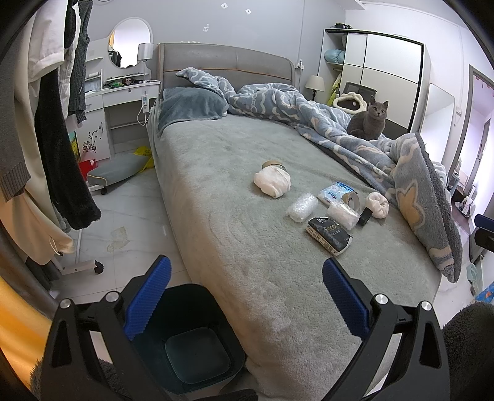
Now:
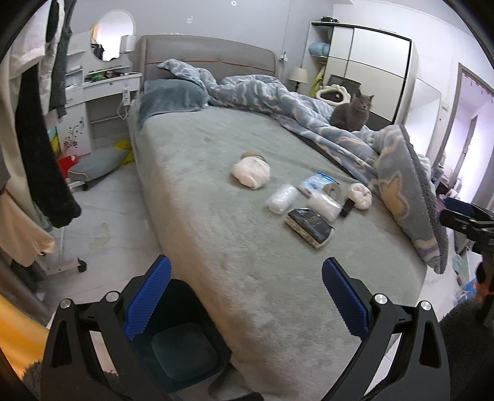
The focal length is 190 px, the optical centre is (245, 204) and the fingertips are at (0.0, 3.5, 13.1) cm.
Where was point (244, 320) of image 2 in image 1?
[263, 324]
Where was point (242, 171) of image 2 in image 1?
[263, 180]
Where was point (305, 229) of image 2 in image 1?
[324, 237]
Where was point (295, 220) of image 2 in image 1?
[315, 228]
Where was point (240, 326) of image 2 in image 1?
[259, 331]
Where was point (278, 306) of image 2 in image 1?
[297, 311]
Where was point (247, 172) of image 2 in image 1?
[268, 181]
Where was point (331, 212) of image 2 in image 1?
[350, 221]
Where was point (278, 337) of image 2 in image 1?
[295, 341]
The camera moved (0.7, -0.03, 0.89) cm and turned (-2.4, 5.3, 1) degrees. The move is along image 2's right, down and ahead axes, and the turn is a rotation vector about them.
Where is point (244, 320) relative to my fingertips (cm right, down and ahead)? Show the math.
Same point in image 1: (263, 324)
Lens distortion: too large to triangulate
Depth by eye ≈ 19.8 cm
Right of the camera ≈ -0.2 cm
Down from the camera ≈ 13.9 cm
Offset = (right, down, depth) - fingertips = (-0.2, 13.9, 19.8) - (0.0, 3.5, 13.1) = (-0.2, 10.4, 6.7) cm
Between the fingers? no
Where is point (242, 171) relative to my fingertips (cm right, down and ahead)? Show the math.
Same point in image 1: (263, 180)
Lens distortion: small
Without the rotation = (263, 180) rotated by (2.4, -5.3, -1) degrees = (245, 172)
Shift in x = 245 - 242 = 3 px, too small to triangulate
Depth by eye ≈ 36.8 cm
Right of the camera = (x - centre x) * depth / focal length = (242 - 245) * 36.8 / 190 = -0.6 cm
Down from the camera = (y - centre y) * depth / focal length = (171 - 204) * 36.8 / 190 = -6.4 cm
Offset = (right, down, depth) - fingertips = (-0.6, -6.4, 36.8) - (0.0, 3.5, 13.1) = (-0.6, -9.9, 23.7) cm
Between the fingers? no
